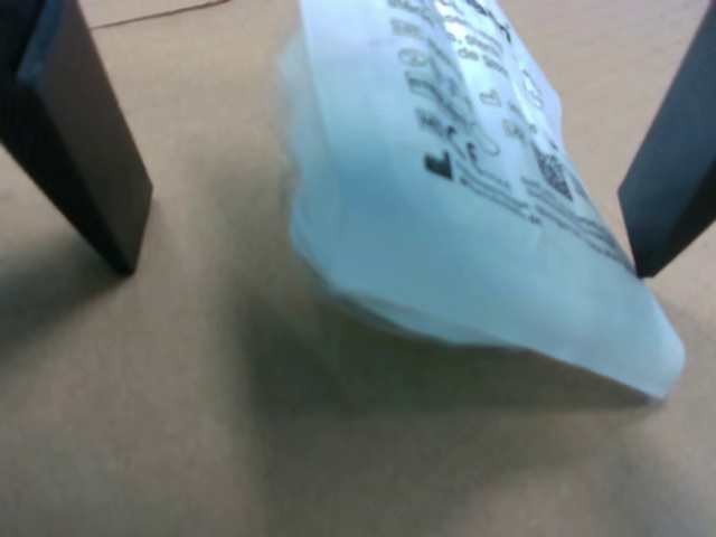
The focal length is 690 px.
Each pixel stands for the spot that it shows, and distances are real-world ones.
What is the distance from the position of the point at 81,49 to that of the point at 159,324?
0.134 ft

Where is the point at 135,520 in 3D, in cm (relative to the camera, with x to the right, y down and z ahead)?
(-2.8, 3.2, 8.7)

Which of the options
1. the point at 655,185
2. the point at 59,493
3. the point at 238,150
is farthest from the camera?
the point at 238,150

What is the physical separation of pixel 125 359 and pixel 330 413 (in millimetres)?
31

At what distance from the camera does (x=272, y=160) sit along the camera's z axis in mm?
137

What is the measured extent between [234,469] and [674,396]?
0.07m

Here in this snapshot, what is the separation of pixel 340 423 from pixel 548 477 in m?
0.03

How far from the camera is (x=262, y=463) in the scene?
95mm

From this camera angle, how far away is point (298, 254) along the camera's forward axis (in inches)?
4.68

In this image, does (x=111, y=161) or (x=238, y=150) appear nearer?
(x=111, y=161)

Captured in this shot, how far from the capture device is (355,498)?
0.09 meters

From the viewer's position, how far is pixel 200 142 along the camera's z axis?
0.14m

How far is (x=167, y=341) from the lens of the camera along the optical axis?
0.10m

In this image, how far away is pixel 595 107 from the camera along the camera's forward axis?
0.17 meters

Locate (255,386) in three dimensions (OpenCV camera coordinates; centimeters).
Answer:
(-1.6, 1.8, 10.2)

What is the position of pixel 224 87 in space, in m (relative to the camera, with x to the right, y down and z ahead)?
(-0.029, -0.039, 0.150)

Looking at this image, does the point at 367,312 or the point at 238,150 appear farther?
the point at 238,150

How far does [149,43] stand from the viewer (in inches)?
6.11

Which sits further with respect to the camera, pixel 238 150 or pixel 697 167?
pixel 238 150

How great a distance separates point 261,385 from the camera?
103 millimetres

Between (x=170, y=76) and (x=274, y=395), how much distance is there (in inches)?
3.17

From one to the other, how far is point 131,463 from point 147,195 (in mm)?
47

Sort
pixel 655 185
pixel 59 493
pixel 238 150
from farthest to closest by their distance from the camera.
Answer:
pixel 238 150 → pixel 655 185 → pixel 59 493
